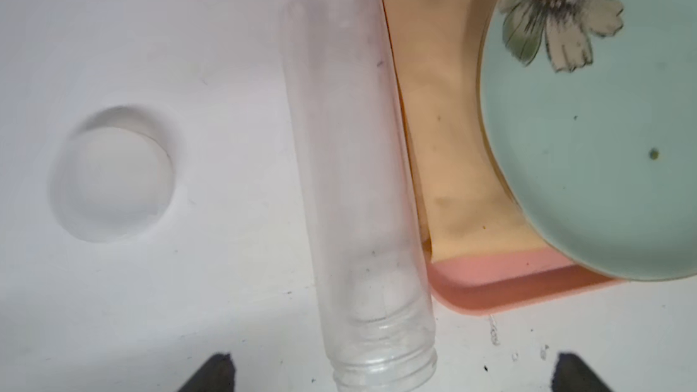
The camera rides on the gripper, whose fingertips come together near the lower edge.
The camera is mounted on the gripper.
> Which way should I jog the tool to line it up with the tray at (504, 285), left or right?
The answer is right.
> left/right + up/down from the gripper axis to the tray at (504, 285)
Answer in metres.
The gripper should go 0.064 meters to the right and 0.095 meters down.
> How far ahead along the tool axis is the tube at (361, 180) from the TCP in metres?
0.149 meters ahead.
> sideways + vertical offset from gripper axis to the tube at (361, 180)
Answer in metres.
Aligning the claw with the tube at (361, 180) in the gripper frame takes 0.019 meters to the left and 0.046 meters down.
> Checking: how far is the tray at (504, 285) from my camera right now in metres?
About 0.246 meters.
